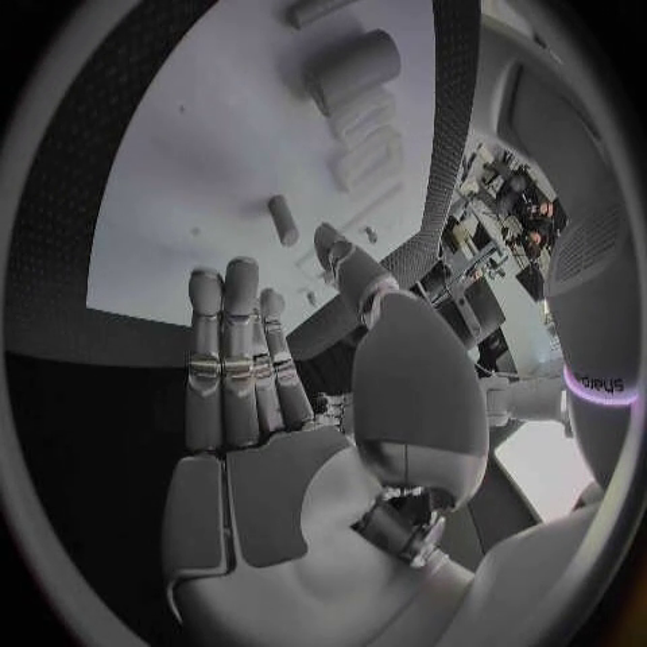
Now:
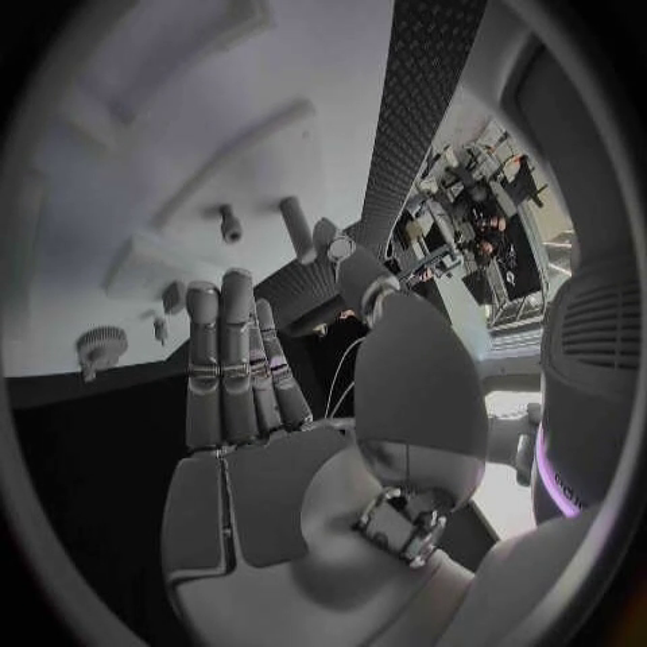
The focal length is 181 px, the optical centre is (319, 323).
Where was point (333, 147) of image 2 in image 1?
[410, 180]
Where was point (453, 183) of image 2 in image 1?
[493, 179]
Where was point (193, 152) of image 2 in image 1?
[357, 184]
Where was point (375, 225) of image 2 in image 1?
[430, 227]
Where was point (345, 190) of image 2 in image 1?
[414, 203]
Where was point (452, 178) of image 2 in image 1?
[491, 174]
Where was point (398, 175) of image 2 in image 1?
[443, 188]
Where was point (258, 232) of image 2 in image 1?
[369, 231]
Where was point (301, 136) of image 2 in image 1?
[397, 177]
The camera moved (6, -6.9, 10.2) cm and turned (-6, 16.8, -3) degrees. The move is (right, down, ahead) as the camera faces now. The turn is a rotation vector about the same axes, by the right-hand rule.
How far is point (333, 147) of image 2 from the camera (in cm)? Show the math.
Match in image 1: (410, 180)
Lens distortion: too large to triangulate
Estimated depth ≈ 10.6 cm
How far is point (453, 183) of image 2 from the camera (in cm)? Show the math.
Match in image 1: (493, 179)
Lens distortion: too large to triangulate
Estimated depth ≈ 187.7 cm
